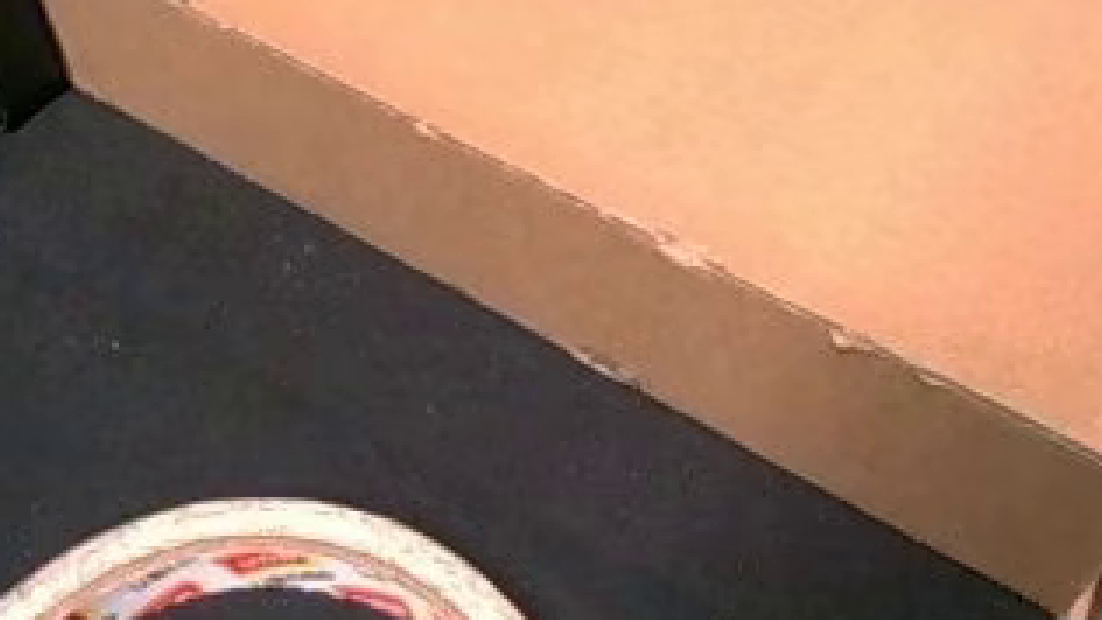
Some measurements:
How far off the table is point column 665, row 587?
0.0cm.

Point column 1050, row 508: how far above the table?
2.4cm.

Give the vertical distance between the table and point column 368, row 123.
3.2cm.

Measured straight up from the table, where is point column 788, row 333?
3.3cm.

